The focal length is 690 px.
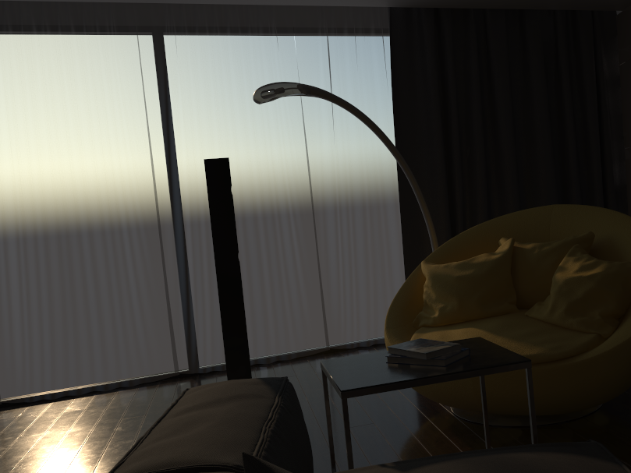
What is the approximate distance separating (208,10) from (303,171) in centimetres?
133

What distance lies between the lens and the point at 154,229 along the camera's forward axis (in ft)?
16.5

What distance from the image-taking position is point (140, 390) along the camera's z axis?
16.1 ft

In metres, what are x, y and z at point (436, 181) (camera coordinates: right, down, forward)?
(0.90, -0.41, 5.06)

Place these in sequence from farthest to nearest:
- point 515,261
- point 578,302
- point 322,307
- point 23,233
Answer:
point 322,307
point 23,233
point 515,261
point 578,302

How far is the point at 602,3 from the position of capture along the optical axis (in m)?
5.03

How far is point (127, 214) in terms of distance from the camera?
4.94 m

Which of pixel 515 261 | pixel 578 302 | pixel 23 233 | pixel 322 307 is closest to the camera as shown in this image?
pixel 578 302

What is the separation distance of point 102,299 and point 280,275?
1.21 metres

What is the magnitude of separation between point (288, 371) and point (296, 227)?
1085mm

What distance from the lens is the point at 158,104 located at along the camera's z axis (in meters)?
5.03

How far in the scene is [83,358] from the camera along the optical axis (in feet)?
16.2

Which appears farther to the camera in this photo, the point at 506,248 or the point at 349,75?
the point at 349,75

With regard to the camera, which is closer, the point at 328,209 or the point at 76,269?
the point at 76,269

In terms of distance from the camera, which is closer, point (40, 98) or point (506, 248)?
point (506, 248)

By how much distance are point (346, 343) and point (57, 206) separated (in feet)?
7.35

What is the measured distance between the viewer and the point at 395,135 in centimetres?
500

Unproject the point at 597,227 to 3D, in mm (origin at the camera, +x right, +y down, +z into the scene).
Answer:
(1525, -47, 3558)

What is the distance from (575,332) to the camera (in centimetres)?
305

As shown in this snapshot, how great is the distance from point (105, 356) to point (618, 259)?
343 cm

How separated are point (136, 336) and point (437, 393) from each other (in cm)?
254

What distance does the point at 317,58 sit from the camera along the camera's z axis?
5.30 meters

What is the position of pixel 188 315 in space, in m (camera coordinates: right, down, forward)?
(-0.88, 0.56, 5.05)
